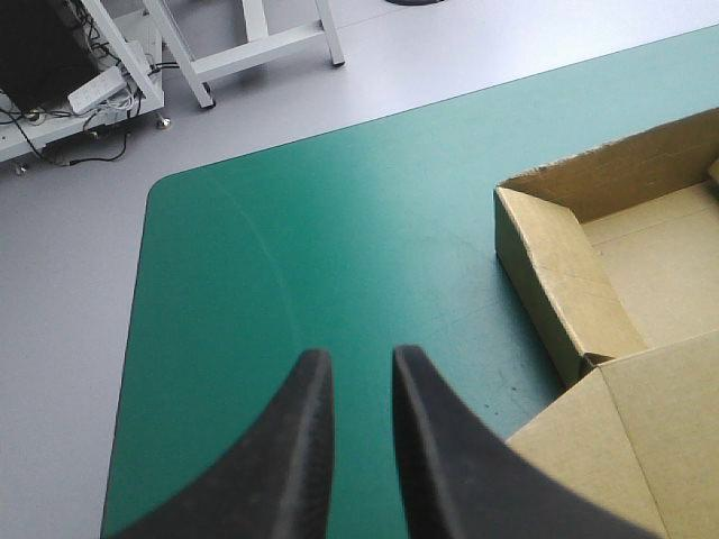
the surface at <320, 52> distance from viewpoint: 2863mm.
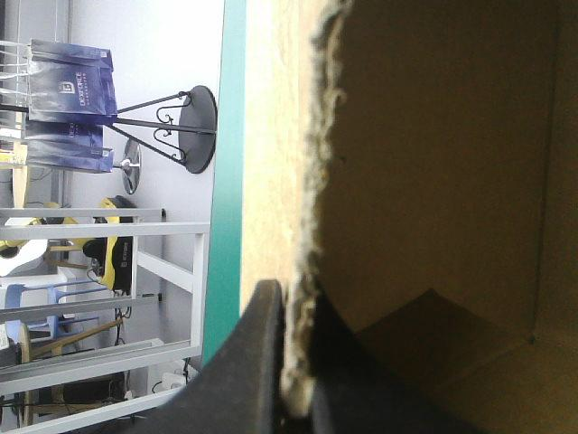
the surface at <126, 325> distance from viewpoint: 3647mm.
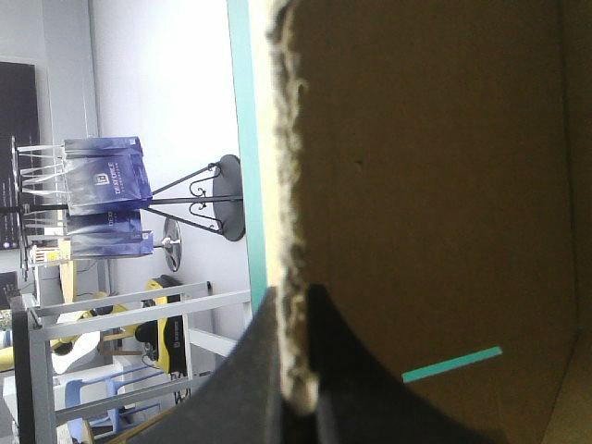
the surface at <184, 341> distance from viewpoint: 3241mm.
